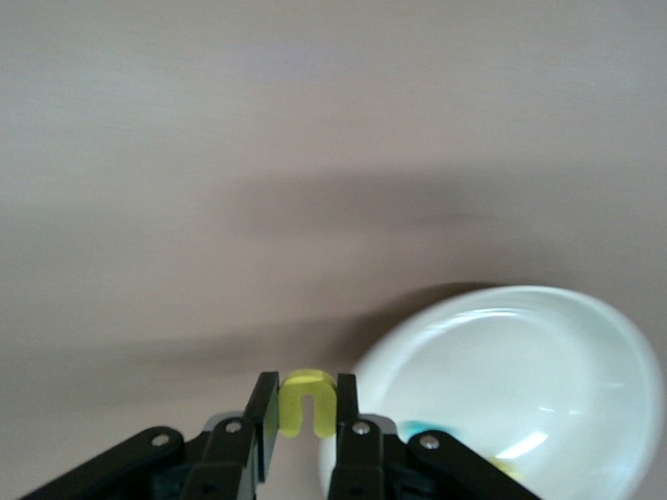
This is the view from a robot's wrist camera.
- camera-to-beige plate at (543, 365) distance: 0.25 m.
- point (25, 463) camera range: 0.23 m.
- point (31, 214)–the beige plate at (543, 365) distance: 0.30 m.
